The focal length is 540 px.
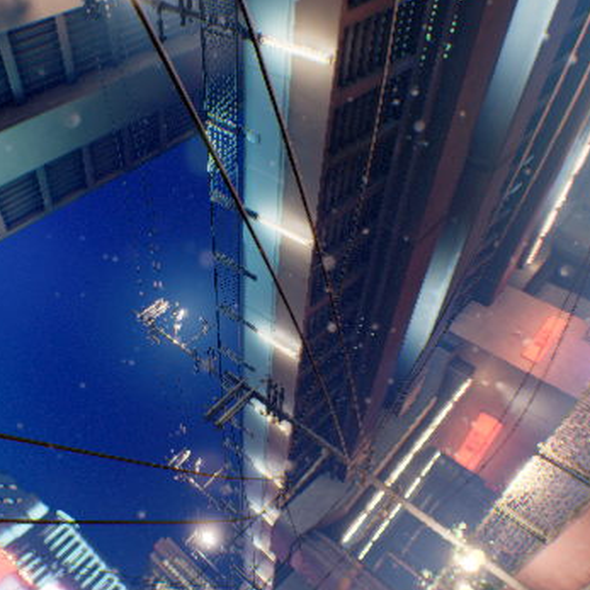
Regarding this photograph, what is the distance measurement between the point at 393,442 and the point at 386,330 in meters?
12.9

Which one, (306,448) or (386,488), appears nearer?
(386,488)

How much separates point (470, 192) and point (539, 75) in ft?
14.2

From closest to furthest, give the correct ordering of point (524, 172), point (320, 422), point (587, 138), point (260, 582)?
point (320, 422), point (524, 172), point (587, 138), point (260, 582)

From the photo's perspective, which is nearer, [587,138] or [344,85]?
[344,85]

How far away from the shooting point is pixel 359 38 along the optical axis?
1286 centimetres

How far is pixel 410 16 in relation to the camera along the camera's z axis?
46.5 ft

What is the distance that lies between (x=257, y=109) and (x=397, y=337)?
1179cm

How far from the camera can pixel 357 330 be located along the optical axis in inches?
846

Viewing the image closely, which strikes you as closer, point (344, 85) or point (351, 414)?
point (344, 85)

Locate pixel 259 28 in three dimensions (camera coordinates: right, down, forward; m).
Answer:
(-0.91, -6.02, 12.66)

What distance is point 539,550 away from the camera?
43.1 feet

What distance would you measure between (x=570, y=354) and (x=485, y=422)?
23.1 ft

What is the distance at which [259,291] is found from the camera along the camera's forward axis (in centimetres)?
1837

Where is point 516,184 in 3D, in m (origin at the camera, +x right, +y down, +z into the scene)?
(11.91, -6.04, 33.10)

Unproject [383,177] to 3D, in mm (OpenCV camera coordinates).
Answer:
(2481, -3466, 17126)

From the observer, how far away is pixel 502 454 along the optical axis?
4074cm

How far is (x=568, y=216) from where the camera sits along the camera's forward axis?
58095 millimetres

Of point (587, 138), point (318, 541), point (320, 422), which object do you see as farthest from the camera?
point (587, 138)

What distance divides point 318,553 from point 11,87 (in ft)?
84.7

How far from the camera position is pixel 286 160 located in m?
14.4

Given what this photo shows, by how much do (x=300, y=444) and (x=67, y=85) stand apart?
19490 mm

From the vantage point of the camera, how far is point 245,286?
1873cm
